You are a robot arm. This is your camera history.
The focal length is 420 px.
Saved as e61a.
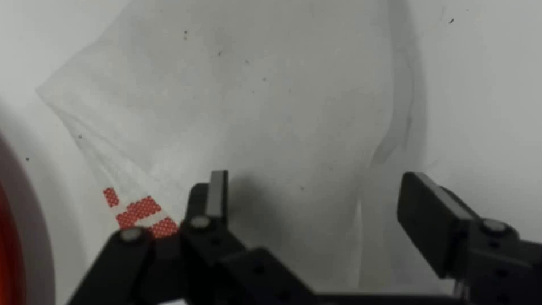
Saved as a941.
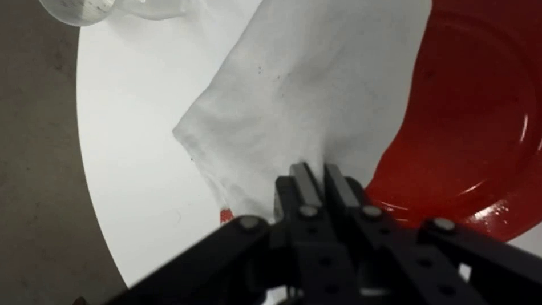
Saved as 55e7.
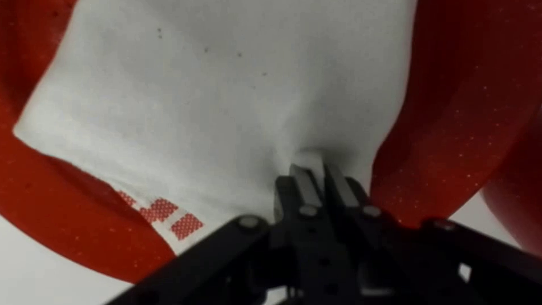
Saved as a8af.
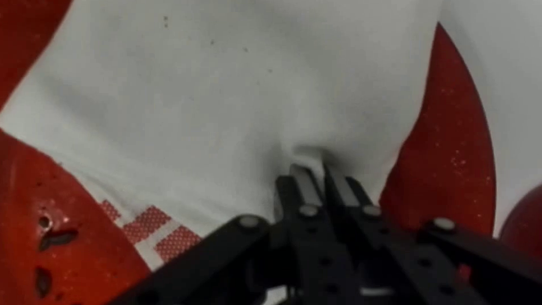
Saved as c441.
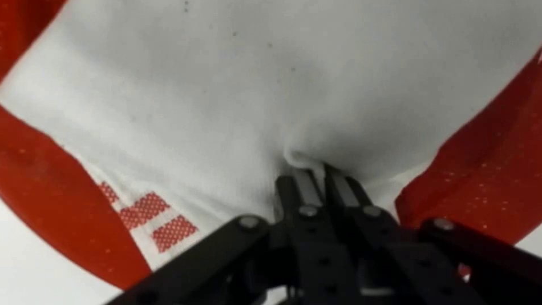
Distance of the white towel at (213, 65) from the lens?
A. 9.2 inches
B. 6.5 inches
B.

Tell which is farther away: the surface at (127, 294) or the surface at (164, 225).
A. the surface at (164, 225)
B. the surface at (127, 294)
A.

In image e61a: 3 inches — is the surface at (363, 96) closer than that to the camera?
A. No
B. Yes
A.

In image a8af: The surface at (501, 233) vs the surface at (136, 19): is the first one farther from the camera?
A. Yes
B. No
A.

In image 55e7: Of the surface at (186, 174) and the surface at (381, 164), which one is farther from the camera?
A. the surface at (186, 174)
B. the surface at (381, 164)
B.

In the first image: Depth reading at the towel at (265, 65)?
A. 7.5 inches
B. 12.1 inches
A.

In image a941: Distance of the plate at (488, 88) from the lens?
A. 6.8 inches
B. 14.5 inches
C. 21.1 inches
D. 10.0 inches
B.

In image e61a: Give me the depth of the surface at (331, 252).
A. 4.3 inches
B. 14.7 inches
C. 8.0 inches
C.

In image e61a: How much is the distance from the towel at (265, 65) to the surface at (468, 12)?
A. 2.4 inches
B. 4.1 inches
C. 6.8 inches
B.

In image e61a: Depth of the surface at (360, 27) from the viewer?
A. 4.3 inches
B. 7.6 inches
B.

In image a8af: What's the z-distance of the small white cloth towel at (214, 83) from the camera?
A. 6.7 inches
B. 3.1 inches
A.

